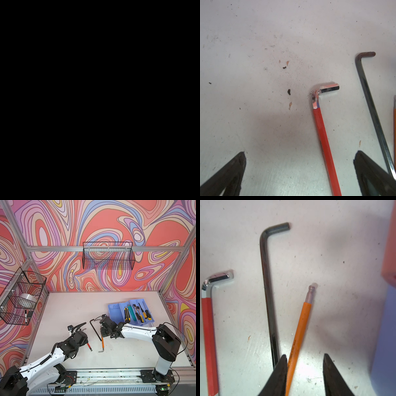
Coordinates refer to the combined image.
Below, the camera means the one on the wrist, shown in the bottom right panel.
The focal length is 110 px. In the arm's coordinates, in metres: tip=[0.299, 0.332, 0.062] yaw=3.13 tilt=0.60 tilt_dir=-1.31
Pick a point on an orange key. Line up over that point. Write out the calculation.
Orange key: pixel (301, 322)
Spot straight below the gripper: (308, 344)
Gap right in the picture ≈ -0.007 m
Gap up in the picture ≈ 0.027 m
Picture right, in the arm's axes = (cos(yaw), sin(yaw)) = (cos(3.13), sin(3.13)) = (-1.000, 0.012)
Picture up, in the arm's axes = (-sin(yaw), cos(yaw)) = (-0.012, -1.000)
Move = gap right × picture right + gap up × picture up = -0.007 × (-1.000, 0.012) + 0.027 × (-0.012, -1.000) = (0.007, -0.027) m
Goal = tip + move = (0.299, 0.332) + (0.007, -0.027) = (0.306, 0.305) m
Distance to move = √(0.007² + (-0.027)²) = 0.028 m
Already lined up (within 0.02 m)? 0.028 ≥ 0.02, so no
